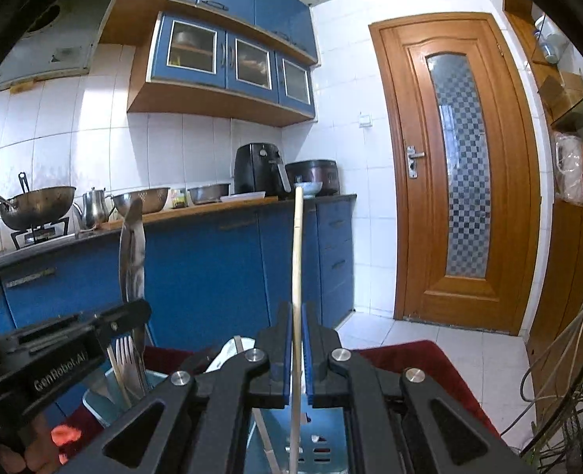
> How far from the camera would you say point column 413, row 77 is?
Roughly 103.8 cm
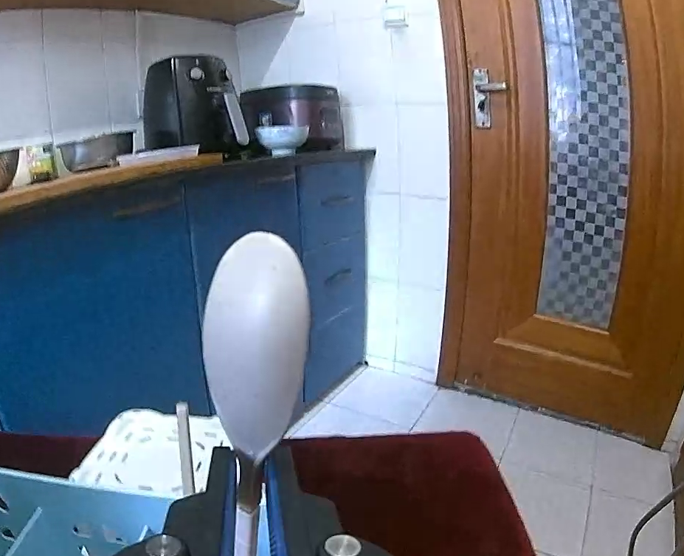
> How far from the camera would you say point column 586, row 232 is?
Roughly 121.5 cm
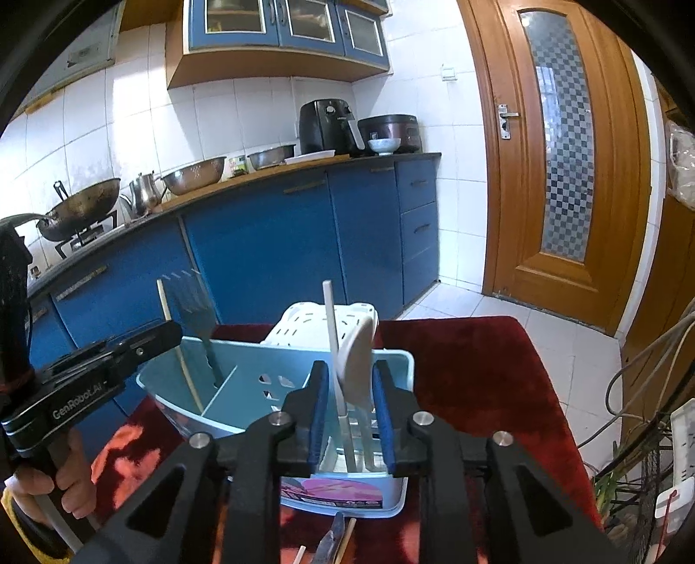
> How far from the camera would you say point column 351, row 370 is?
Roughly 11.9 cm
